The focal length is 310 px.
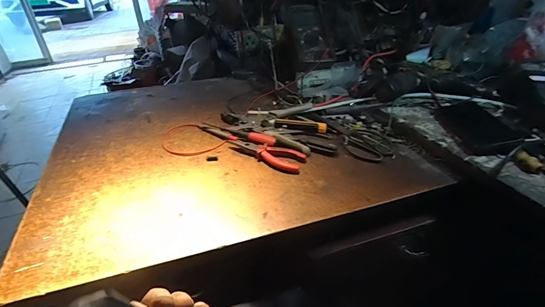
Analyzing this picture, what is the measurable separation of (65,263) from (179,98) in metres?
0.512

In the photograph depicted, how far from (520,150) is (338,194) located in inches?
11.59

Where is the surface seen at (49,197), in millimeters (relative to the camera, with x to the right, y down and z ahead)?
(-339, 66, 474)

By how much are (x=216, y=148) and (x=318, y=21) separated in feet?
1.587

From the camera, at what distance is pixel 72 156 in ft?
1.860

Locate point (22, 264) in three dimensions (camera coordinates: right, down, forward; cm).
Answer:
(-29.9, 13.2, 37.4)

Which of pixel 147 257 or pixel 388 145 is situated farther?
pixel 388 145

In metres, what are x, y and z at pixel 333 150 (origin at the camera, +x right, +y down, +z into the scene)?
(0.111, -0.006, 0.572)

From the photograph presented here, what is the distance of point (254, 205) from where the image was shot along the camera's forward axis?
0.469m

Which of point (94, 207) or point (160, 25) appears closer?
point (94, 207)

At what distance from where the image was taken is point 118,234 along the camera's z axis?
1.363 ft

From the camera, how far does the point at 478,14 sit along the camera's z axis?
32.64 inches

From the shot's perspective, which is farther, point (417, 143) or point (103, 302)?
point (417, 143)

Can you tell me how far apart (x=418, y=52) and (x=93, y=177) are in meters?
0.820

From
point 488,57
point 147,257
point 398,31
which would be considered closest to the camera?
point 147,257

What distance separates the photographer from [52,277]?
359 millimetres

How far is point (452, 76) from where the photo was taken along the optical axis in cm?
70.8

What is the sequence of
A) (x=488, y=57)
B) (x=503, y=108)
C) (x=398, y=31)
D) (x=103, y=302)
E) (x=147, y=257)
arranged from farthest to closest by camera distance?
(x=398, y=31) > (x=488, y=57) > (x=503, y=108) > (x=147, y=257) > (x=103, y=302)

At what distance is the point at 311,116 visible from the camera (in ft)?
2.220

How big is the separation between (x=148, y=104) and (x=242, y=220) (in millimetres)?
466

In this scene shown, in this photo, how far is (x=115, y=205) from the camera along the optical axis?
461 mm

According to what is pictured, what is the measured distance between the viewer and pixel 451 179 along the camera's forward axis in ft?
1.686

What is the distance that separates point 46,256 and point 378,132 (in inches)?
22.87
